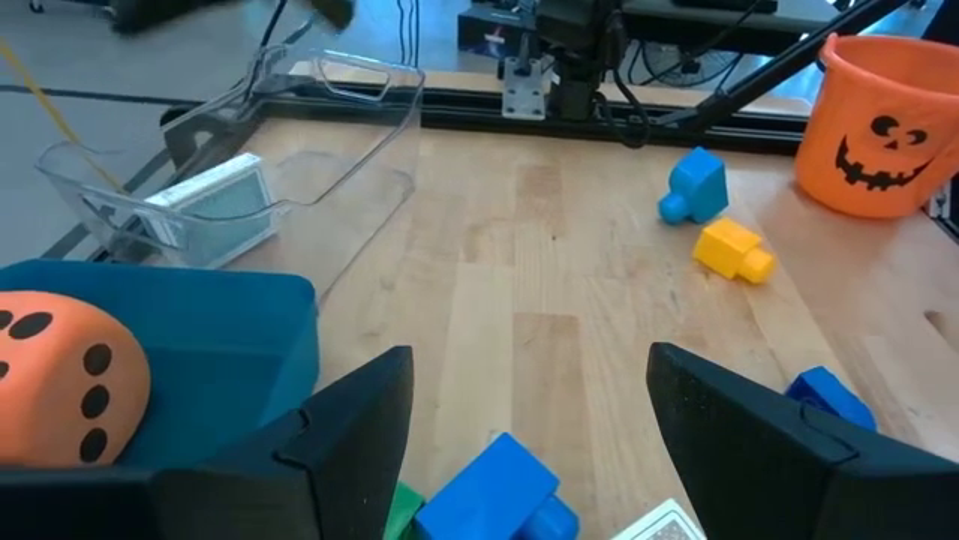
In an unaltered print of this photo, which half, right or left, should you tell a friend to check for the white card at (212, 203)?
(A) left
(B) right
A
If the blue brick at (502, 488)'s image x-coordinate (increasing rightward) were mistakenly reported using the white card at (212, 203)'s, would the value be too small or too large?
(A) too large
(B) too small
B
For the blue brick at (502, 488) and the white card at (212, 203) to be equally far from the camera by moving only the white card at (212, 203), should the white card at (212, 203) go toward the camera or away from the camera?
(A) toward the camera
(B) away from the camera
A
